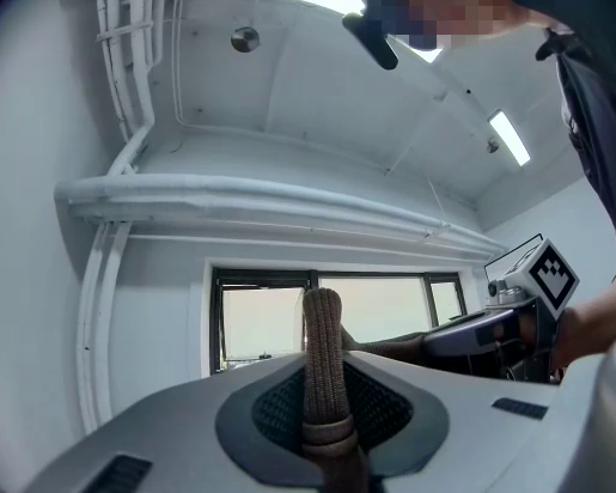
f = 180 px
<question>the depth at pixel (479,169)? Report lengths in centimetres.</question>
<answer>222 cm or so.</answer>
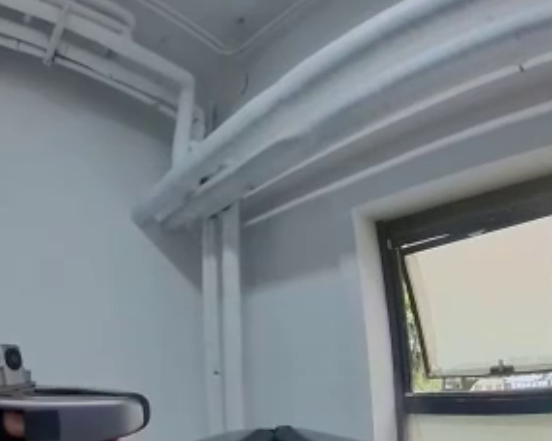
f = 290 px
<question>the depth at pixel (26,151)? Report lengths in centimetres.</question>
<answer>137 cm or so.</answer>
